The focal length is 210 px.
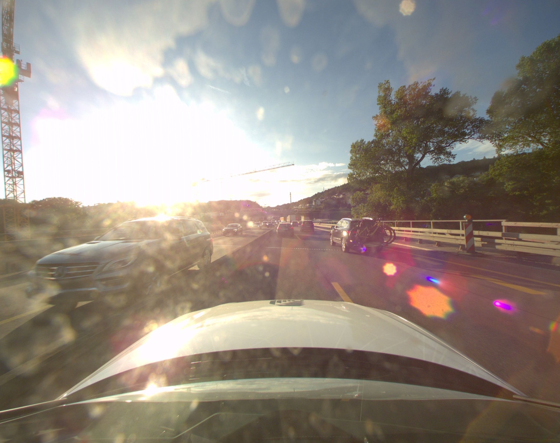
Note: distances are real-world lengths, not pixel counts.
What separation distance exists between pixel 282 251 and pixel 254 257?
206cm

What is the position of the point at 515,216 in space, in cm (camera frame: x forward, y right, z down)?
(2910, 3219, -47)

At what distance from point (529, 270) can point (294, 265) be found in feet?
21.2

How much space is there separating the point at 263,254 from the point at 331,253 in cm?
312

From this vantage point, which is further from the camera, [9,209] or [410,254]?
[9,209]

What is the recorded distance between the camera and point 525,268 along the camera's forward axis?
5730 mm

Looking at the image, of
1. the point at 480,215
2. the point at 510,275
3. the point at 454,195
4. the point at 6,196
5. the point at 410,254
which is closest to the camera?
the point at 510,275

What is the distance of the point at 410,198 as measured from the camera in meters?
33.1

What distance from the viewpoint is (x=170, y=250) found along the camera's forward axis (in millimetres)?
4920

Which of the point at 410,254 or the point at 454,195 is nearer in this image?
the point at 410,254

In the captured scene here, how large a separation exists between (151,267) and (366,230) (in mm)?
7056

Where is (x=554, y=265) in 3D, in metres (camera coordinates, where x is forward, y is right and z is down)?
(5.82, 7.49, 1.24)

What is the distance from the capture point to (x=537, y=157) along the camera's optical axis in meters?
28.6

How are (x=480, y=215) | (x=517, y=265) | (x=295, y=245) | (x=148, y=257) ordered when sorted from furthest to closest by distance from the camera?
(x=480, y=215), (x=295, y=245), (x=517, y=265), (x=148, y=257)

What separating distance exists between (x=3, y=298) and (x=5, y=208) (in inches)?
2228

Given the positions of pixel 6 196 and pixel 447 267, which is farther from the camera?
pixel 6 196

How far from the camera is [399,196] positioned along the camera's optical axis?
111ft

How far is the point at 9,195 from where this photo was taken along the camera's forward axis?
38.9 metres

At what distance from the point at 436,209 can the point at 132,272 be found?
115 feet

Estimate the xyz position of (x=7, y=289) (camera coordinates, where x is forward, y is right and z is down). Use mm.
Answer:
(5496, -7251, 1791)

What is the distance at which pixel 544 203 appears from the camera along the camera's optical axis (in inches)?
1004

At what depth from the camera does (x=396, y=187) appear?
135ft

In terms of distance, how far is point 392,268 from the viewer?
649 cm
